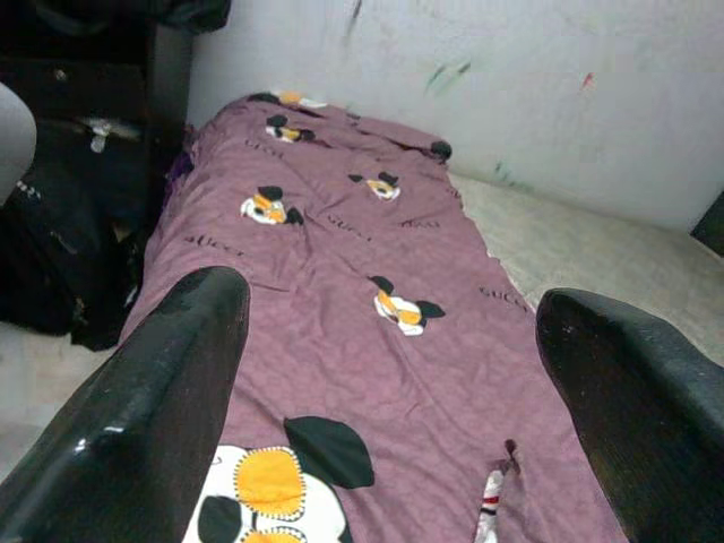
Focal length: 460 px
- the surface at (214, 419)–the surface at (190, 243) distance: 686 mm
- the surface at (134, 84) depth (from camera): 919 mm
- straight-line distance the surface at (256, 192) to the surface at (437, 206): 434 mm
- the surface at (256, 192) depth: 888 mm
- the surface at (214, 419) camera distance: 82 mm
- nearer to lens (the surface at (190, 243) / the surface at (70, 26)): the surface at (190, 243)
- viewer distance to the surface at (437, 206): 1097 mm
